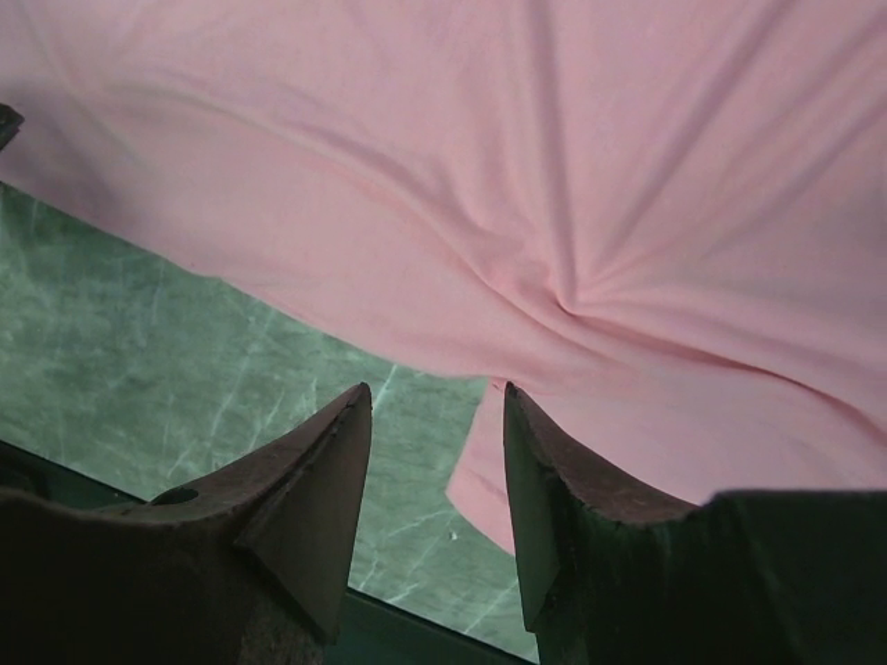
Q: Left/right offset of the pink cloth located at (611, 207) with respect to the end effector in cm? Return JSON. Use signs: + is right.
A: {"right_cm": 7.2}
Q: How far must the end effector move forward until its tips are level with the pink cloth located at (611, 207) in cm? Return JSON.
A: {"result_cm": 10.9}
